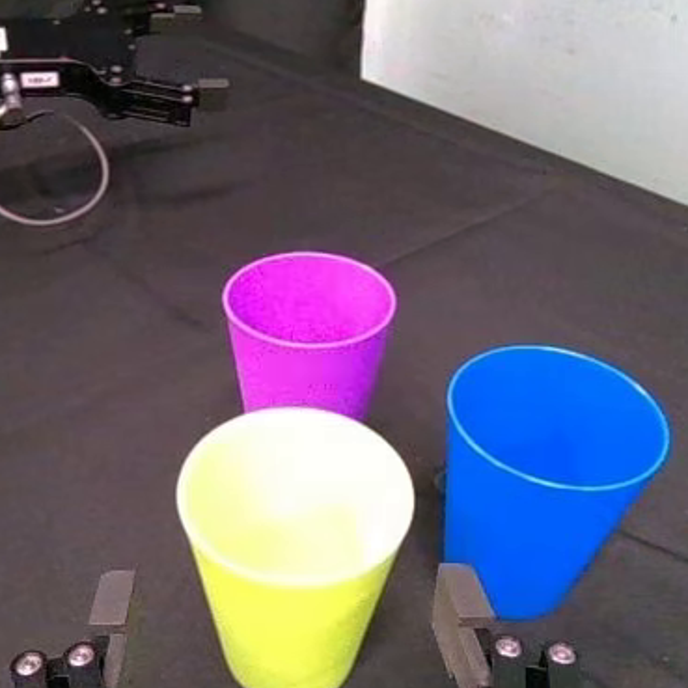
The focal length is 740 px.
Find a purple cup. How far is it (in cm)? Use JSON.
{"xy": [310, 316], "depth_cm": 31.6}
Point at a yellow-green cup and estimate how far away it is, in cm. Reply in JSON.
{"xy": [297, 498], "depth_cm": 23.4}
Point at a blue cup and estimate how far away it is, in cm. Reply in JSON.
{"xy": [558, 439], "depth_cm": 26.0}
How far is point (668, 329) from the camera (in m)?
0.391
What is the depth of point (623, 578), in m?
0.271
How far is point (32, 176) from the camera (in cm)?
54.8
